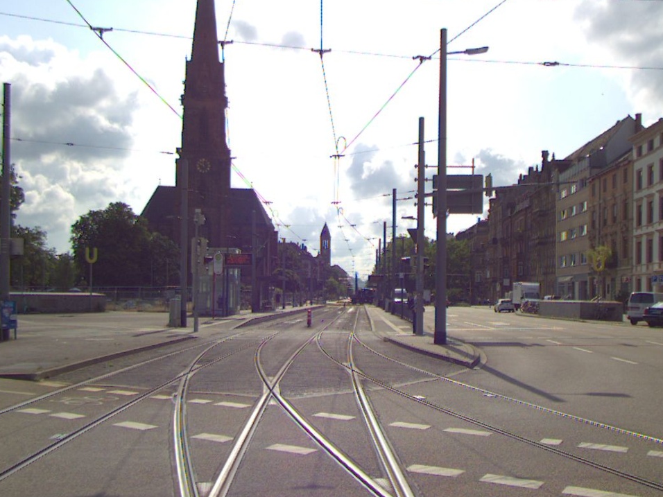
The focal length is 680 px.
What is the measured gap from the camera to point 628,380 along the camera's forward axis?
12079 mm

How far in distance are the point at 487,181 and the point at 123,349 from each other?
55.7 ft

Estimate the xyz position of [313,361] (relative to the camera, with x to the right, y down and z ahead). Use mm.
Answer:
(-399, 2461, 15274)

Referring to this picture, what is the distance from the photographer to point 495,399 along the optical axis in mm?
9809

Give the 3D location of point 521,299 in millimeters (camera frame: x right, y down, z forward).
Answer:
(22042, 5748, 79555)

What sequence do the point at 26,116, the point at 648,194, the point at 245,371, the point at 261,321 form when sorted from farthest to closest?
the point at 648,194
the point at 261,321
the point at 26,116
the point at 245,371

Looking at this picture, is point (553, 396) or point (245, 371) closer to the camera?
point (553, 396)

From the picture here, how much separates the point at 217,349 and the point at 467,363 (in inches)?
270

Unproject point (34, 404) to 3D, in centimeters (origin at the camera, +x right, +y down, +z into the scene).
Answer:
(-399, 201, 900)

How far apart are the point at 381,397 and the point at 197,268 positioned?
2267cm

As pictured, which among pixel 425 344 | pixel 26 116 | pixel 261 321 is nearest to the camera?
pixel 425 344

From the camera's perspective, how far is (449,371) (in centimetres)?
1343

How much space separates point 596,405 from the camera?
943 centimetres

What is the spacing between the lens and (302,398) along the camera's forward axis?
953 centimetres

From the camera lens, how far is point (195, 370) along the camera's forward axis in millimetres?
12976

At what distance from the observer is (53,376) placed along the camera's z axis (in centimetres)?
1183

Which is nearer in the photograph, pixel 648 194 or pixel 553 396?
pixel 553 396

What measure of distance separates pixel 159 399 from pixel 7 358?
271 inches

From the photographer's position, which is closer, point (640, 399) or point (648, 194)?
point (640, 399)

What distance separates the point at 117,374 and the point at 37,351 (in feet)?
19.3

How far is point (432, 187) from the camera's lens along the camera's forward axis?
2785cm

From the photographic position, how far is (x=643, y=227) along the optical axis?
66.9m

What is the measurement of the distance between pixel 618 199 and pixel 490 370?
6608 centimetres
